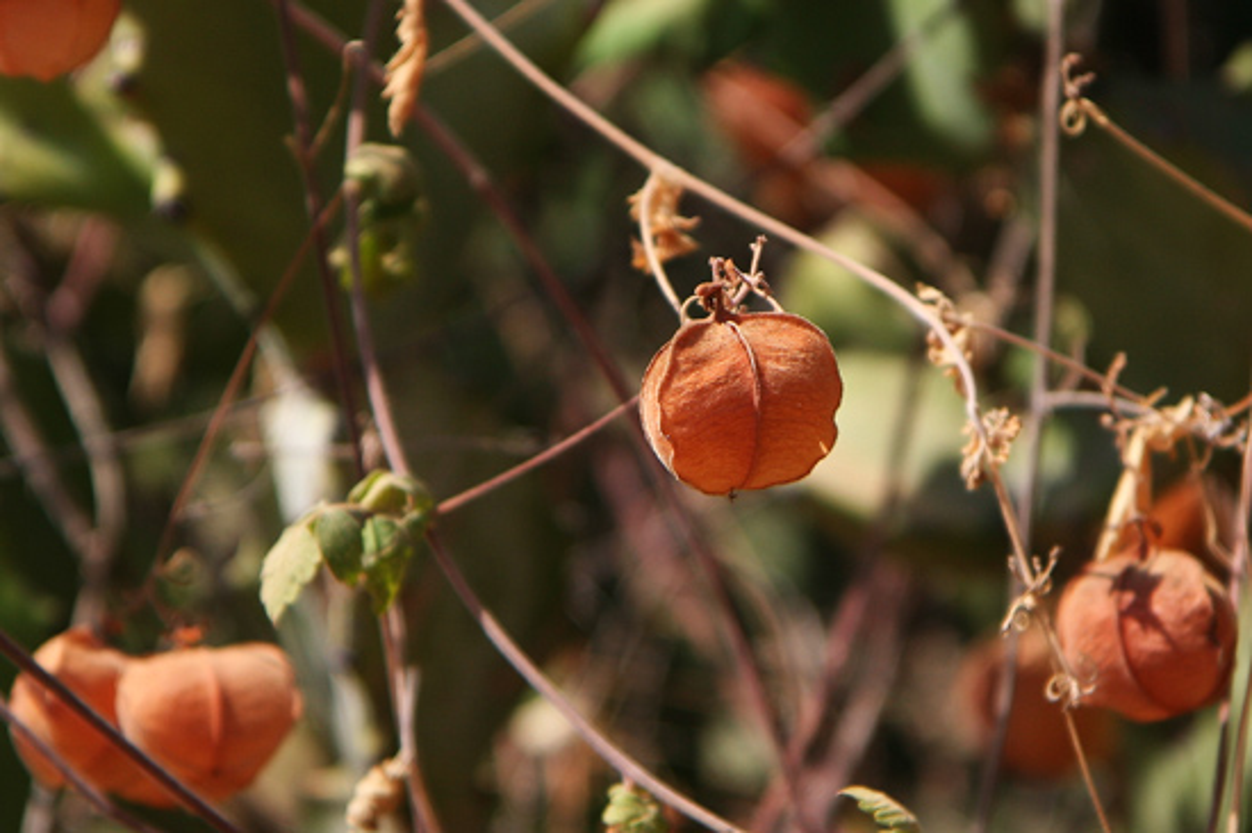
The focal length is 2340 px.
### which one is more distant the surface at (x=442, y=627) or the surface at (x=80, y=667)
The surface at (x=442, y=627) is farther.

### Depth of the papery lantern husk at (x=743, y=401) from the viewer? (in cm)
The depth is 28.9 cm.

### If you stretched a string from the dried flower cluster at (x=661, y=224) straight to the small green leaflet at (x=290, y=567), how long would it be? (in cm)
I get 7.3 cm.

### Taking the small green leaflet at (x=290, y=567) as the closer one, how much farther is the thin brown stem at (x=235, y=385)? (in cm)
That's about 6.0 cm.

